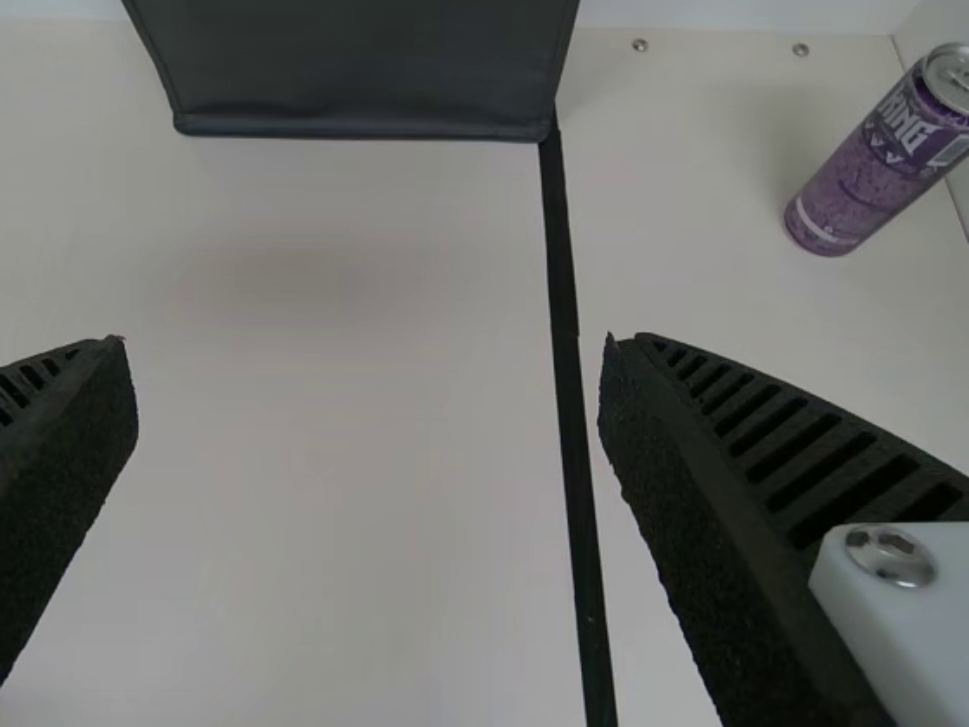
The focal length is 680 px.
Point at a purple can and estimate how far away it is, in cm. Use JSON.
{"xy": [912, 139], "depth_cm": 38.7}
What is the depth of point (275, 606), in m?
0.396
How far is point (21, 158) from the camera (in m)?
0.528
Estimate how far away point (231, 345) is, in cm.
46.4
